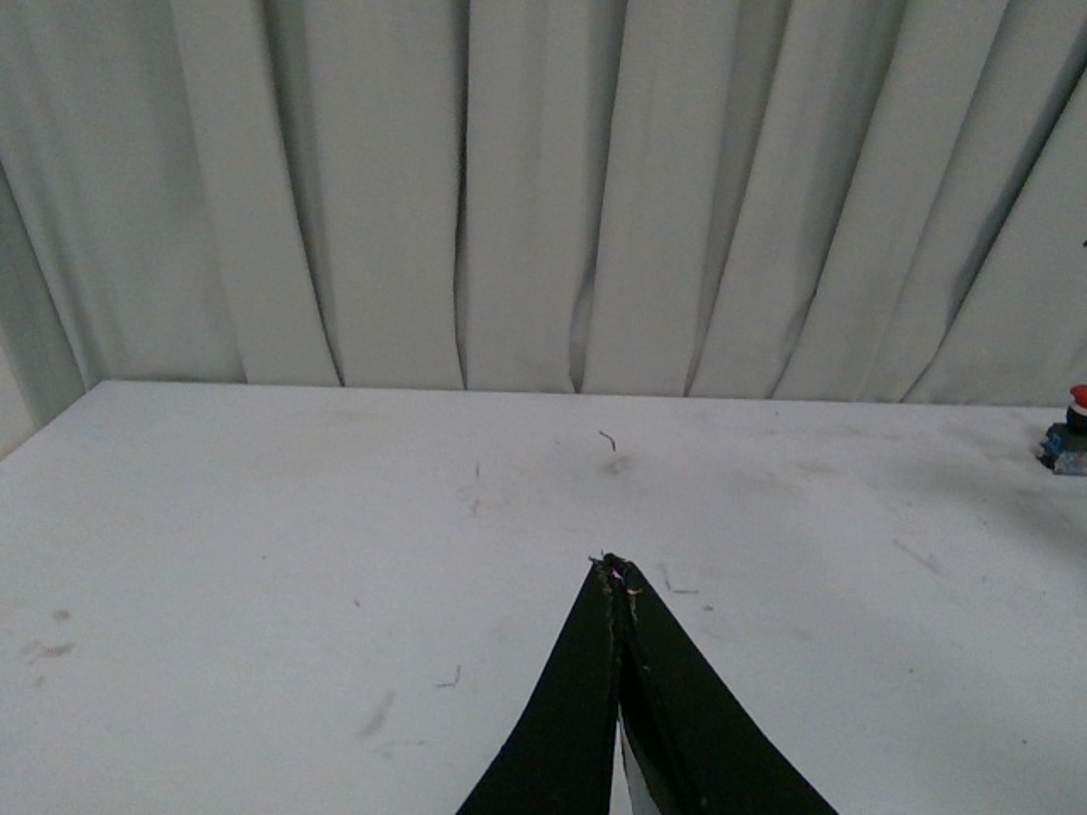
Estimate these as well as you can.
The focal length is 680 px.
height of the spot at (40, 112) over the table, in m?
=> Approx. 0.257 m
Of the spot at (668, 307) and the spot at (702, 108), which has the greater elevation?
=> The spot at (702, 108)
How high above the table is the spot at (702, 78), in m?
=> Approx. 0.301 m
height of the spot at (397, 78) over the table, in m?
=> Approx. 0.292 m
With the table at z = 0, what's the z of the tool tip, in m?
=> Approx. 0.263 m
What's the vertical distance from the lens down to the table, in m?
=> Approx. 0.333 m
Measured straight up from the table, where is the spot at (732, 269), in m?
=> Approx. 0.148 m
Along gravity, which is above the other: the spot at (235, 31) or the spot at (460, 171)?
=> The spot at (235, 31)
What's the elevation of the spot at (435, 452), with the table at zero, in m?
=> Approx. 0.000 m
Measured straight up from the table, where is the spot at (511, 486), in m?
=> Approx. 0.000 m
